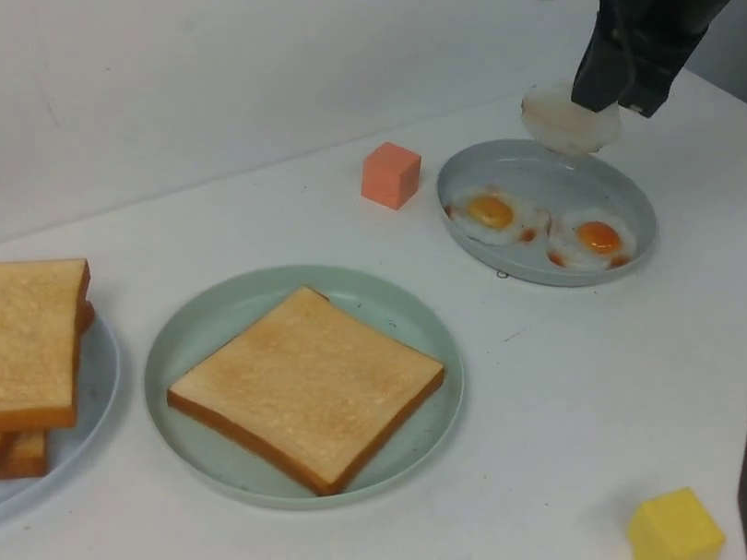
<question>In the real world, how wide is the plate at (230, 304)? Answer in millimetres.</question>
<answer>189 mm.</answer>
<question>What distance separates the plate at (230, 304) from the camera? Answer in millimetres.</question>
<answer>554 mm.</answer>
